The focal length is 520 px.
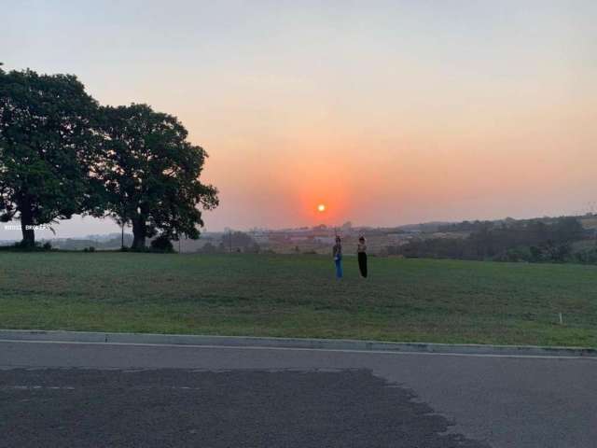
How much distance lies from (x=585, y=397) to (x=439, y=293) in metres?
10.1

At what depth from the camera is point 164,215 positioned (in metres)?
43.1

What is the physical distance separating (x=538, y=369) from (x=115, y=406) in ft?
18.4

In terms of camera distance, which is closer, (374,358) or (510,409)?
(510,409)

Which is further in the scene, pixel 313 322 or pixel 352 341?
pixel 313 322

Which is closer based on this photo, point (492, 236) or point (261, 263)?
point (261, 263)

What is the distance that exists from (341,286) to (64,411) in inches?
482

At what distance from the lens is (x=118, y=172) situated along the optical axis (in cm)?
4134

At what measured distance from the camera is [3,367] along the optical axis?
6.73 metres

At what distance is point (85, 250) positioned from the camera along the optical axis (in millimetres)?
38562

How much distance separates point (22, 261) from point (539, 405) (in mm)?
22672

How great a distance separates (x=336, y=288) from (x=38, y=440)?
1214cm

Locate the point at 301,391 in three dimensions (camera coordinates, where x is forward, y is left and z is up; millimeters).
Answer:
(5832, -37, -1894)

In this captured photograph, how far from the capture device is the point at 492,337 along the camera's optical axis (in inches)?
373

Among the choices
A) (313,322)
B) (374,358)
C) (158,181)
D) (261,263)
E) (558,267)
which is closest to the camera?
(374,358)

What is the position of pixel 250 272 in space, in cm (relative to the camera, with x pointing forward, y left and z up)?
(2112, 197, -197)

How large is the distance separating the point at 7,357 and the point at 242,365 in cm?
338

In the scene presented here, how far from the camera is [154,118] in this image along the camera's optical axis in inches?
1697

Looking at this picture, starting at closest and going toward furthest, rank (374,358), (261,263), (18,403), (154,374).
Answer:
(18,403) → (154,374) → (374,358) → (261,263)

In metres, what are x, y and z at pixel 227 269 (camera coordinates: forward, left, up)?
(22.44, 3.11, -1.97)

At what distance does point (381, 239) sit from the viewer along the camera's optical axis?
60.6 metres

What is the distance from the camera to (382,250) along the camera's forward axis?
173 feet

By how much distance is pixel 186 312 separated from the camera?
1202 cm
